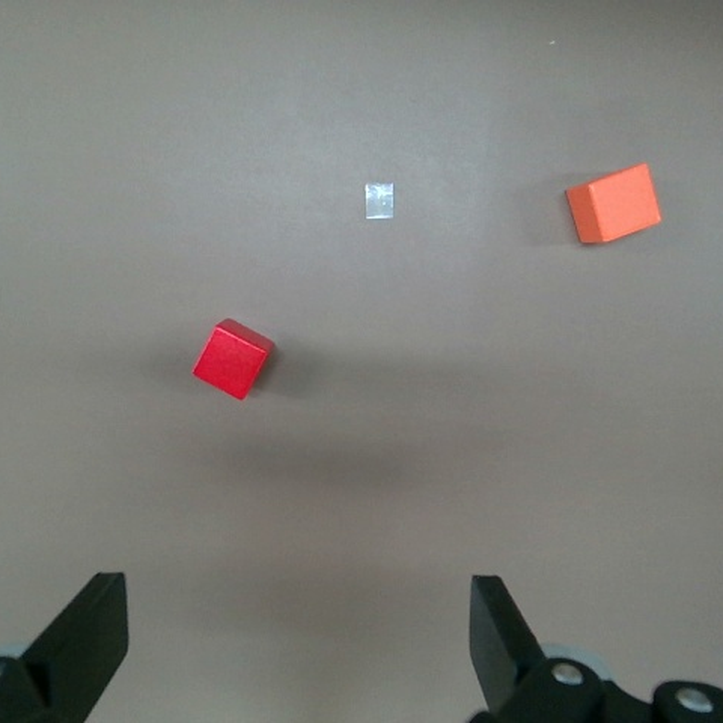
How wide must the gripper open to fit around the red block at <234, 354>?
49 millimeters

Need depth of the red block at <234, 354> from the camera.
496 millimeters

